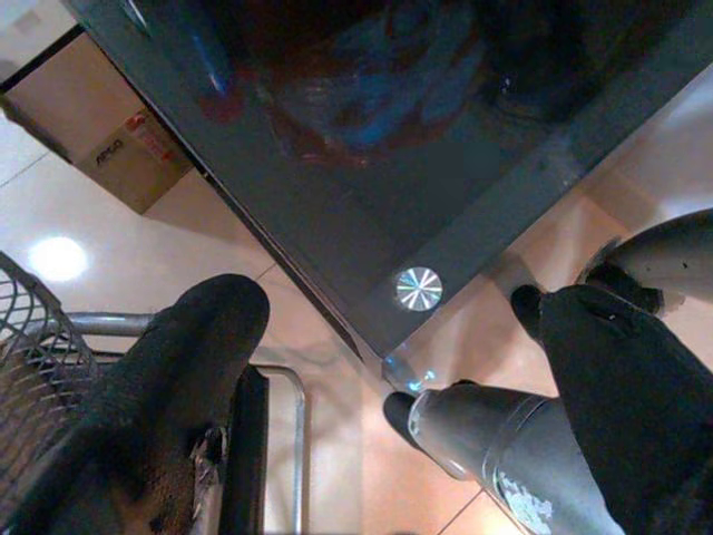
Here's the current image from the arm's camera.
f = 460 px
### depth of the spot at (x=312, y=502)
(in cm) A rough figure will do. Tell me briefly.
Looks like 75 cm.

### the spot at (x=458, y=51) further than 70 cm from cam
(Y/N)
N

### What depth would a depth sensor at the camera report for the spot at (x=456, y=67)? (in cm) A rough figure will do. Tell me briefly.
Looks like 33 cm.

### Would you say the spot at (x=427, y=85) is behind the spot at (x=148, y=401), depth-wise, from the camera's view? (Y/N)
Y

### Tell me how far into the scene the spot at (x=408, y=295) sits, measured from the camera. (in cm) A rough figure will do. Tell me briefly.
The camera is 28 cm from the spot at (x=408, y=295).

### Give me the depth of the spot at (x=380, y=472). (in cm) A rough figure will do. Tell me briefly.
I'd say 75 cm.

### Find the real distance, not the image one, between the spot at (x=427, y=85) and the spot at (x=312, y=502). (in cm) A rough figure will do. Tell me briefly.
~68 cm

